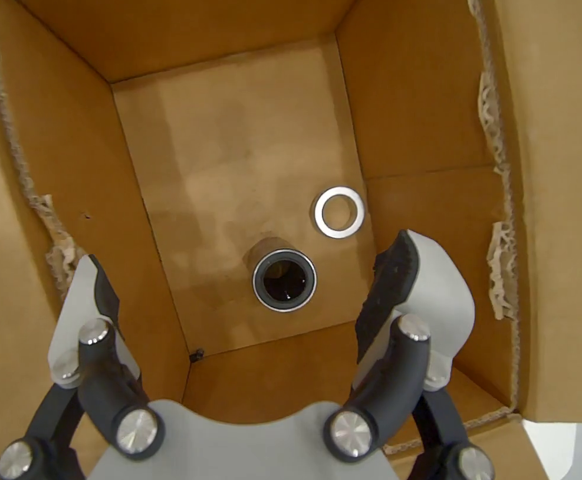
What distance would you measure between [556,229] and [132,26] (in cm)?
27.3

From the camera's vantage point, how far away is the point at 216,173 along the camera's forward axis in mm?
261

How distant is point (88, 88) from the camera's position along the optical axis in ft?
0.604

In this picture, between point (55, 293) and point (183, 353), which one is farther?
point (183, 353)

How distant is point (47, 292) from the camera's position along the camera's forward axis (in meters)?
0.111

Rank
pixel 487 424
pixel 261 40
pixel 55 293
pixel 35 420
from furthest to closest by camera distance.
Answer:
pixel 261 40
pixel 487 424
pixel 55 293
pixel 35 420

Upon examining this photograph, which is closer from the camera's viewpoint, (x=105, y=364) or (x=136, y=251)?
(x=105, y=364)

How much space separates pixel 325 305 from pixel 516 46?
0.247 m

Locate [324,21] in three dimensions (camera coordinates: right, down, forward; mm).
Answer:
(29, -188, 236)

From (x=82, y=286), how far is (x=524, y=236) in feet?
0.662

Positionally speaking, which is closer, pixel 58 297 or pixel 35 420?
pixel 35 420

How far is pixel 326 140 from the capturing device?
27.8 cm

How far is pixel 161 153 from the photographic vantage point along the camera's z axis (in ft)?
0.812

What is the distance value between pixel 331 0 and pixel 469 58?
0.126 metres

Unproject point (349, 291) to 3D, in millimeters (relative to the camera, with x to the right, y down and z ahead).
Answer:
(61, 54, 309)

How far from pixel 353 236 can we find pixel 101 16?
0.268 metres

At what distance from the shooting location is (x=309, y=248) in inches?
11.51

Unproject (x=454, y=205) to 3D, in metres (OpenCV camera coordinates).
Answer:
(0.103, -0.022, 0.187)

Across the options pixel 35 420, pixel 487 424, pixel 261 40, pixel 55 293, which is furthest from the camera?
pixel 261 40

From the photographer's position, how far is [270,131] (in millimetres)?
266

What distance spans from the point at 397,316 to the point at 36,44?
0.218 metres

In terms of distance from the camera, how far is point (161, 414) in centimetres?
5.8

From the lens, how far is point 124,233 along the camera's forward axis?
0.635ft
